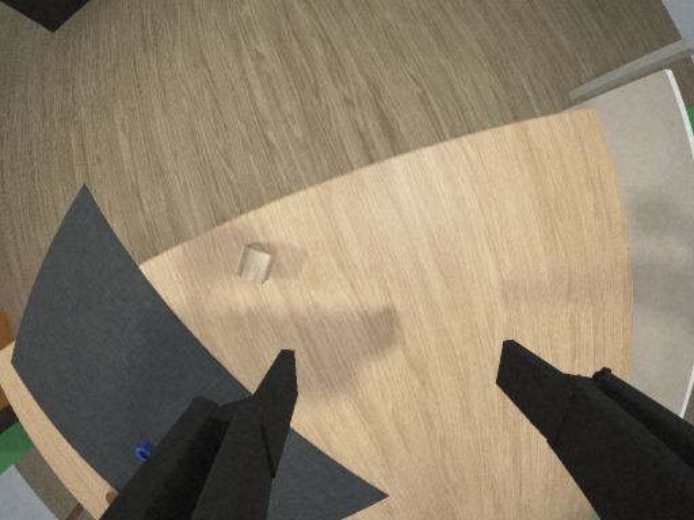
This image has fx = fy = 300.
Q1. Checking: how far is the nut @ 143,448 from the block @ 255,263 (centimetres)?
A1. 29.3cm

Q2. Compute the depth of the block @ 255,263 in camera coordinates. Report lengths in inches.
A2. 8.6in

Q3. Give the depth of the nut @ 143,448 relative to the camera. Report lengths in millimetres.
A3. 250mm

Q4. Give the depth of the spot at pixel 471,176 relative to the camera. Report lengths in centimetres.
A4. 24.1cm

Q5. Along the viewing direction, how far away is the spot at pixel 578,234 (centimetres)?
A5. 25.2cm

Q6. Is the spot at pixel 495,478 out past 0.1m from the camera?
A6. Yes

